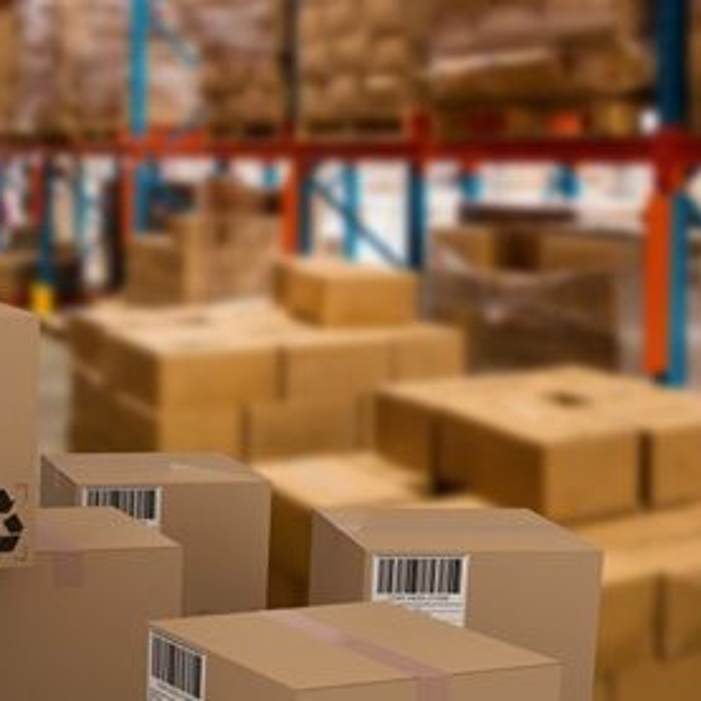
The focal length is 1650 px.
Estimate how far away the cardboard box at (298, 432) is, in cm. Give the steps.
Edges: (241, 432), (371, 420)
Actual size ≈ 41.4 cm
Size in the image = √((371 - 241)² + (432 - 420)²) = 131 px
Depth = focal length × actual size / size in the image = 1650 × 41.4 / 131 = 521.5 cm
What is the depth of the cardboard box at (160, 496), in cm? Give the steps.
Edges: (41, 505), (270, 505)
Actual size ≈ 31.0 cm
Size in the image = 270 - 41 = 229 px
Depth = focal length × actual size / size in the image = 1650 × 31.0 / 229 = 223.4 cm
